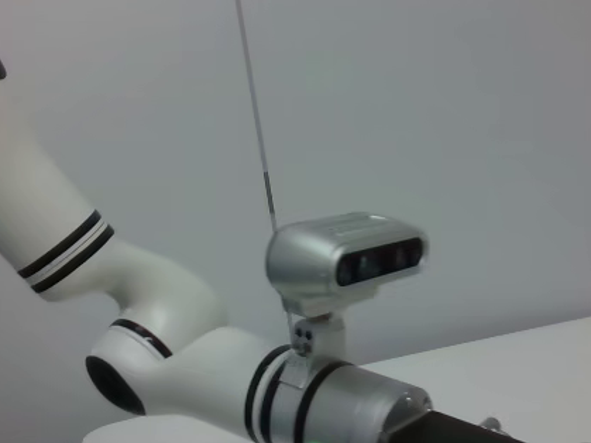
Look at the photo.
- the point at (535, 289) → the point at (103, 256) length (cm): 56.2
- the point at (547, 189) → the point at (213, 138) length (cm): 37.2
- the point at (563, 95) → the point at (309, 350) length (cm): 55.7
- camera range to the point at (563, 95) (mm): 925
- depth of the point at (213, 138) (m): 0.855
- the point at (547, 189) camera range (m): 0.937
